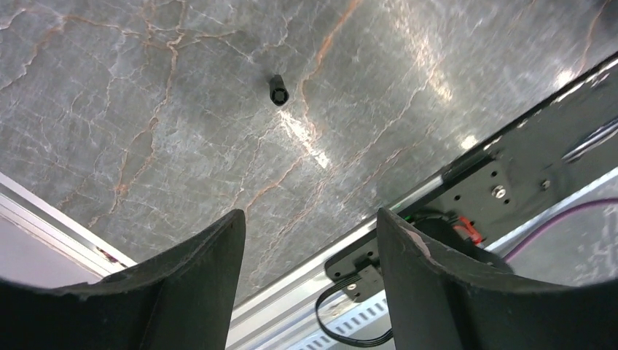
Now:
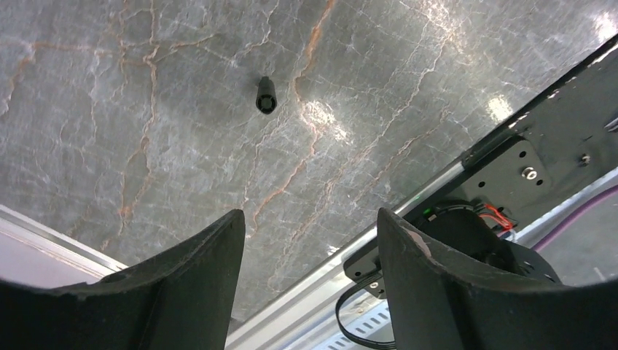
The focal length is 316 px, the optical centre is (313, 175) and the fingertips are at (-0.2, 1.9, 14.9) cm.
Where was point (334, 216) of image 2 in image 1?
[322, 216]
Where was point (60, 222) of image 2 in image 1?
[53, 193]
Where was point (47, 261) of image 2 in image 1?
[21, 238]
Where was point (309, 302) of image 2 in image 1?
[287, 301]
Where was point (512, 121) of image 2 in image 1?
[487, 143]
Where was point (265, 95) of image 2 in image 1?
[279, 88]
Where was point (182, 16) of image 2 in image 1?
[210, 10]
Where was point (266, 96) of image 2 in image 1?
[279, 90]
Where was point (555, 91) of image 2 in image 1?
[524, 120]
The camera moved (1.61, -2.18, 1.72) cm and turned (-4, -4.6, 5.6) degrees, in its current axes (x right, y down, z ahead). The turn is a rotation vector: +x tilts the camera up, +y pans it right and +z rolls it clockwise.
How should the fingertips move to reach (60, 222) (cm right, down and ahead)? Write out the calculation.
In image 1: (53, 193)
Lens distortion: small
Corrected for the turn = (53, 193) rotated by (4, 4.6, -5.6) degrees = (96, 193)
Parallax in x = 96 - 60 = 36 px
Pixels from centre = 96 - 313 = -217 px
Depth = (focal length * move right - pixels from centre * move ahead) / parallax = (316 * 1.61 - (-217) * 1.72) / 36 = (508.76 - (-373.24)) / 36 = 882 / 36 = 24.5 cm
Right of the camera ≈ -19.9 cm
Down from the camera ≈ 3.6 cm
Offset = (right, down, depth) - fingertips = (-19.9, 3.6, 24.5) - (-0.2, 1.9, 14.9) = (-19.7, 1.7, 9.6) cm
Is that point where the fingertips would close? no
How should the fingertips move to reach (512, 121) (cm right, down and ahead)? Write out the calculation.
In image 1: (487, 143)
Lens distortion: small
Corrected for the turn = (487, 143) rotated by (4, 4.6, -5.6) degrees = (519, 99)
Parallax in y = 99 - 121 = -22 px
Pixels from centre = 99 - 175 = -76 px
Depth = (focal length * move down - pixels from centre * move ahead) / parallax = (316 * (-2.18) - (-76) * 1.72) / (-22) = (-688.88 - (-130.72)) / (-22) = -558.16 / (-22) = 25.4 cm
Right of the camera = (x - centre x) * depth / focal length = (512 - 313) * 25.4 / 316 = 16.0 cm
Down from the camera = (y - centre y) * depth / focal length = (121 - 175) * 25.4 / 316 = -4.3 cm
Offset = (right, down, depth) - fingertips = (16.0, -4.3, 25.4) - (-0.2, 1.9, 14.9) = (16.2, -6.2, 10.5) cm
Is that point where the fingertips would close? no
